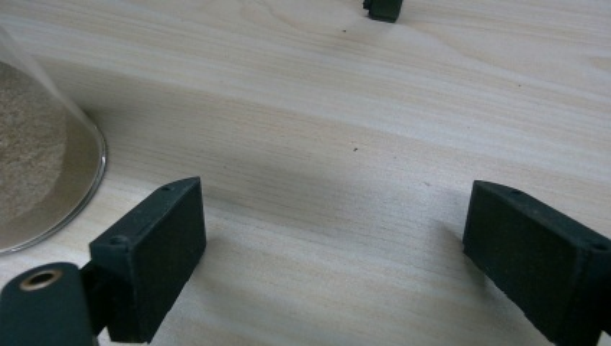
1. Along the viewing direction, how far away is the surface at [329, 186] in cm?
11.1 cm
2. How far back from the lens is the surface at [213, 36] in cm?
15.0 cm
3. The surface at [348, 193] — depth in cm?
11.0 cm
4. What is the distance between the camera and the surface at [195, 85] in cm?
13.5 cm
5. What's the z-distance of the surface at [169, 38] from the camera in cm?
15.0 cm
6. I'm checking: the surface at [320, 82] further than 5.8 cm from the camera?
yes
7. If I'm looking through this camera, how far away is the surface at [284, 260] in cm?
9.9 cm
